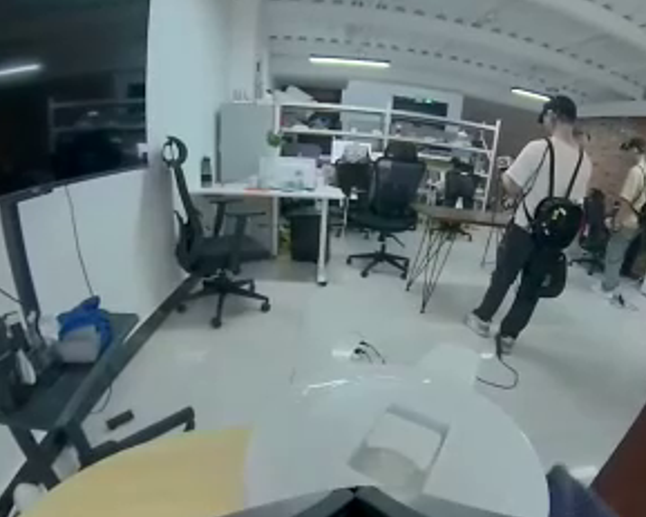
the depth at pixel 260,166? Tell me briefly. The distance between the lens and pixel 260,166 is 2.600 m.
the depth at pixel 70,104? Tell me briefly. The distance between the lens and pixel 70,104 is 0.675 m.
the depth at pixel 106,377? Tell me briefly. The distance between the lens and pixel 106,377 is 1.417 m.
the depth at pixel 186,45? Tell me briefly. The distance between the lens and pixel 186,45 is 2.107 m.
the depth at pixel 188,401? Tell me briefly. The distance between the lens and pixel 188,401 is 1.378 m.
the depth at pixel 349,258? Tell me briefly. The distance between the lens and pixel 349,258 is 3.311 m.
